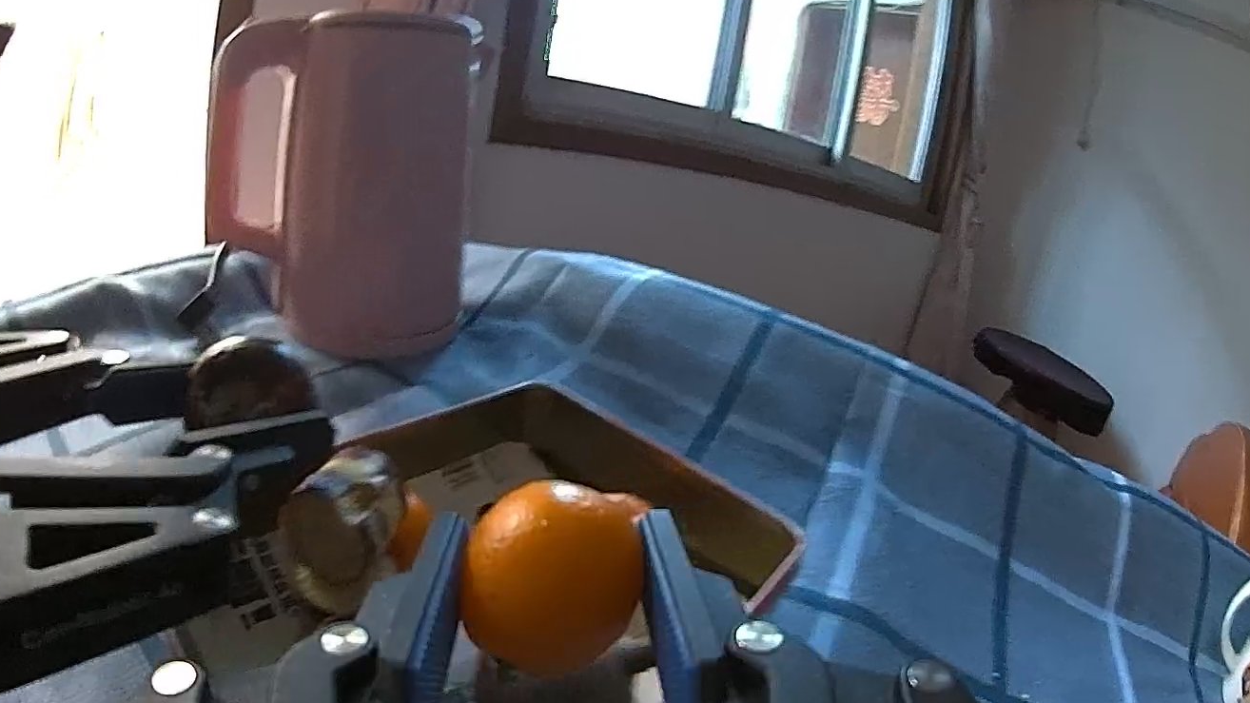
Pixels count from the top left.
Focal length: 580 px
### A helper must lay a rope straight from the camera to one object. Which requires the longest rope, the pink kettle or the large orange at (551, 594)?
the pink kettle

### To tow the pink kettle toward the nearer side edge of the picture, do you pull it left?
yes

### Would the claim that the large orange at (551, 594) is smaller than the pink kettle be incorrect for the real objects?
no

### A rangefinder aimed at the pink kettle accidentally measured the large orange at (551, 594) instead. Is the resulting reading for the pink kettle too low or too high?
too low

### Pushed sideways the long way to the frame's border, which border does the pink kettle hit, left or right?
right

